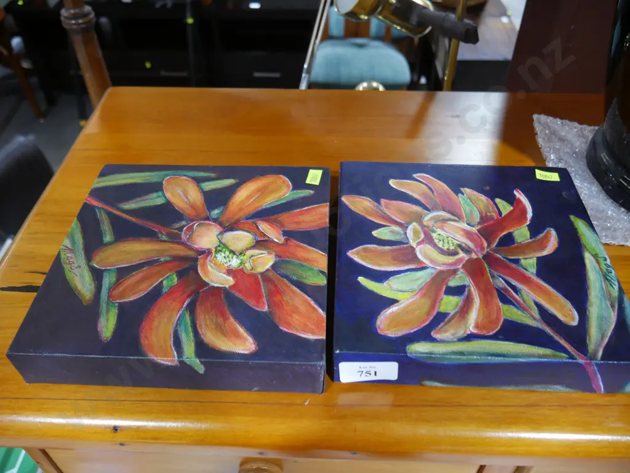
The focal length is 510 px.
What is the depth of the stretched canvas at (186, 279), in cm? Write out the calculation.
Endpoints: (6, 351), (326, 351)
Actual span ≈ 25.4 cm
Span in the image = 326 - 6 = 320 px
Distance from the camera = focal length × actual span / span in the image = 510 × 25.4 / 320 = 40.5 cm
